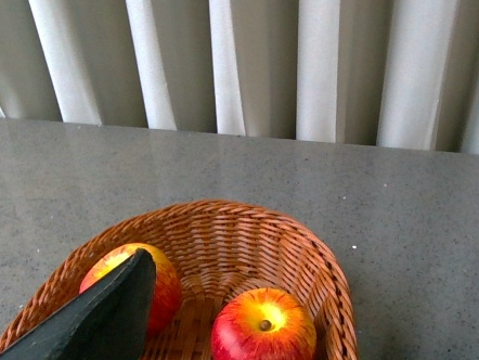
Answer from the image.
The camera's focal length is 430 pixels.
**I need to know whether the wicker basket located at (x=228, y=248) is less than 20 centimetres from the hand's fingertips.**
nope

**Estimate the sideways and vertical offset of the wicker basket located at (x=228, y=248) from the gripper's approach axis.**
left: 6.5 centimetres, down: 20.3 centimetres

